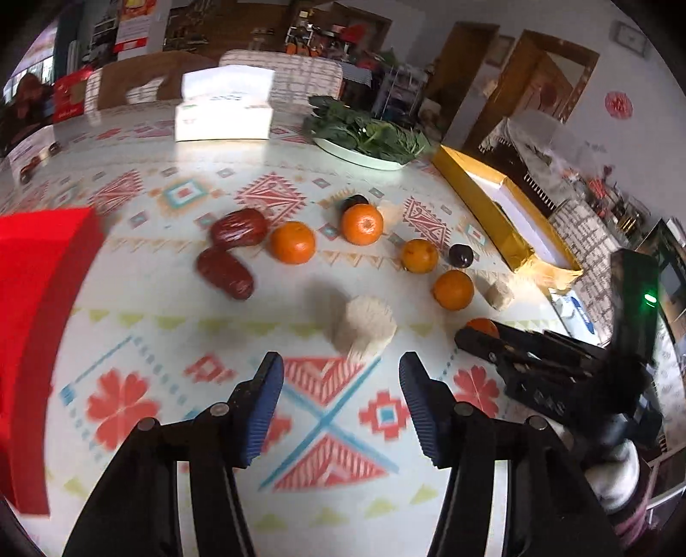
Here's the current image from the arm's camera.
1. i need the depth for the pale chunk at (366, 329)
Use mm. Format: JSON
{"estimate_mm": 148}
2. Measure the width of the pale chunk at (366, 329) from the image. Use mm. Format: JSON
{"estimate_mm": 31}
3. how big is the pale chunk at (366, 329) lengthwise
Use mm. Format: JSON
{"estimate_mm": 44}
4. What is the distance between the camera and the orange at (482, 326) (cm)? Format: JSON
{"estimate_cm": 18.7}
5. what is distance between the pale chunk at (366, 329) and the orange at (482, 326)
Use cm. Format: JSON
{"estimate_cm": 10.5}
